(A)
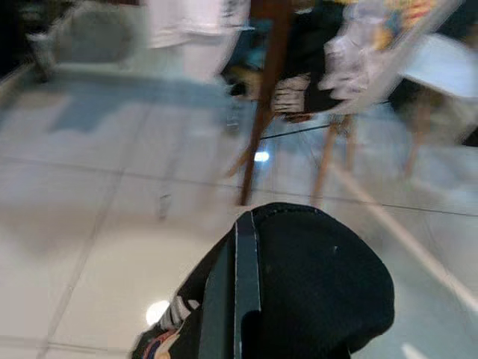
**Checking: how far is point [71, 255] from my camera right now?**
roughly 84.6 centimeters

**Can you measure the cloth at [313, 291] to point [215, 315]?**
roughly 2.8 centimeters

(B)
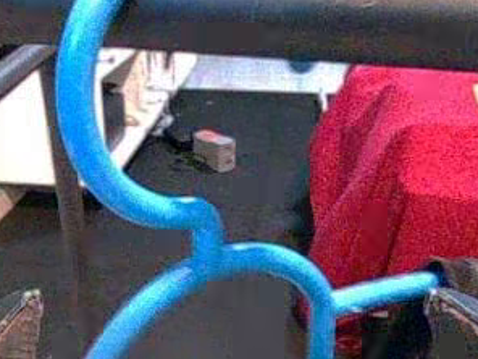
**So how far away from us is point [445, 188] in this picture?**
roughly 127.3 centimeters

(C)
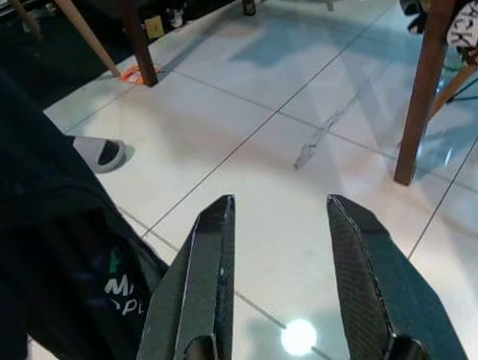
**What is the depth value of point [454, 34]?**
roughly 68.8 centimeters

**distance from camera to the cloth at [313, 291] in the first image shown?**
roughly 8.5 centimeters

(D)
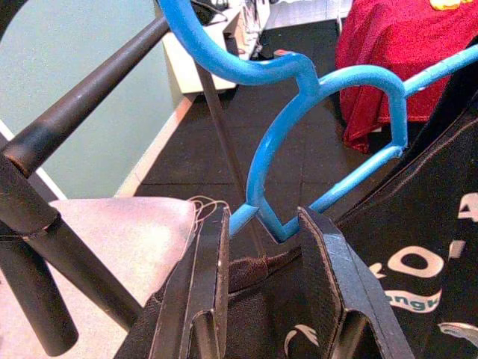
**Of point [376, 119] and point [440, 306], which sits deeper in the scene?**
point [376, 119]

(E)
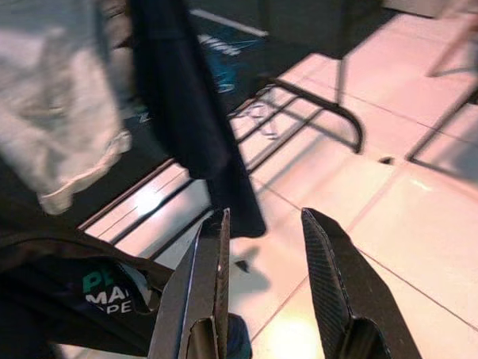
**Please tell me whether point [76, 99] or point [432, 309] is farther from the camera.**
point [432, 309]

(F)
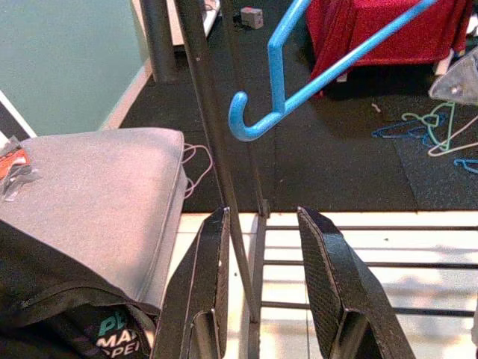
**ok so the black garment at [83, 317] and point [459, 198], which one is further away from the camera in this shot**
point [459, 198]

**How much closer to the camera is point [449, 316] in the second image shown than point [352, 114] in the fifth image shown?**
93.1 centimeters

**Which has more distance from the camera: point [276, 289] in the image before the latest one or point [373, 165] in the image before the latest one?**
point [373, 165] in the image before the latest one

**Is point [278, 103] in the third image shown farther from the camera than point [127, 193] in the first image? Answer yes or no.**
yes

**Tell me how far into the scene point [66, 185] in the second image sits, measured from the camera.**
roughly 44.4 centimeters

